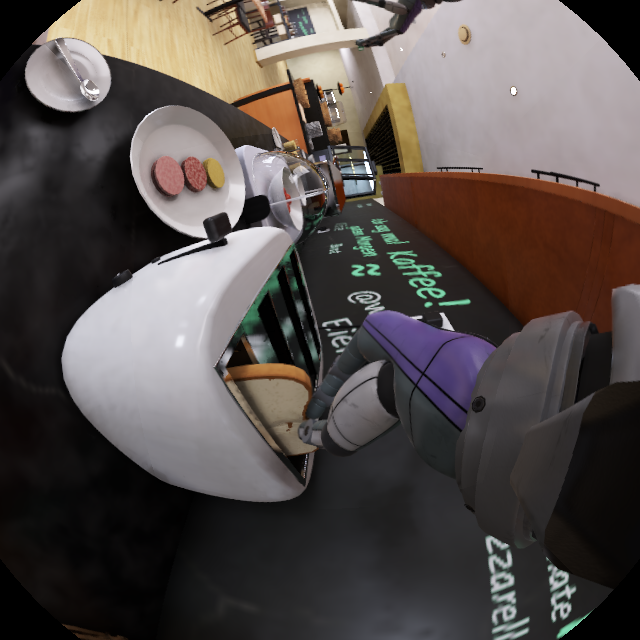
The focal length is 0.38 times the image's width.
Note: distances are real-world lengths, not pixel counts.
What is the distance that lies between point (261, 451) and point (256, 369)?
5.8cm

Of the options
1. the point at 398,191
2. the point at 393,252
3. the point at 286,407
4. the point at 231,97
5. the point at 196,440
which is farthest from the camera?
the point at 231,97

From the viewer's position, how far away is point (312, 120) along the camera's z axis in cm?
246.8

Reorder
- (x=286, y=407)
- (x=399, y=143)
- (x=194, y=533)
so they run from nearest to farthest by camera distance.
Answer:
(x=286, y=407), (x=194, y=533), (x=399, y=143)

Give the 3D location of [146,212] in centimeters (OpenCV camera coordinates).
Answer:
(-24.8, -15.4, 25.7)

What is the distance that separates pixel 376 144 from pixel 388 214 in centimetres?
511.9

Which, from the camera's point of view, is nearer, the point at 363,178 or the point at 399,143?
the point at 363,178

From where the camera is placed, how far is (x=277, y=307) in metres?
0.219

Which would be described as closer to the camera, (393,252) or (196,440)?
(196,440)

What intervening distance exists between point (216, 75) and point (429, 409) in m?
3.787

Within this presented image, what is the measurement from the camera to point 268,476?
0.501 feet

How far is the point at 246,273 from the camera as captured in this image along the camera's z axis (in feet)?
0.546

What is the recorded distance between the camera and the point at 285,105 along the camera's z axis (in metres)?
2.259

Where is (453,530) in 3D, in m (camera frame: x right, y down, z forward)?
(0.150, 0.236, 0.166)

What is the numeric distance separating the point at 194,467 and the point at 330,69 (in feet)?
43.956

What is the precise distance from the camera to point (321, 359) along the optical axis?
38.8 centimetres

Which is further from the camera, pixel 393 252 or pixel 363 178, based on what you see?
pixel 363 178

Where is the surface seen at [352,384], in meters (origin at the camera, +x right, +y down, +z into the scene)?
(0.013, 0.026, 0.094)

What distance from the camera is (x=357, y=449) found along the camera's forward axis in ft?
0.333

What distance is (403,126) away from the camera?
2830 millimetres

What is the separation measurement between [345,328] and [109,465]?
503 mm

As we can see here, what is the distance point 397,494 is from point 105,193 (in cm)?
51.3

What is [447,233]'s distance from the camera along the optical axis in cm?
76.6
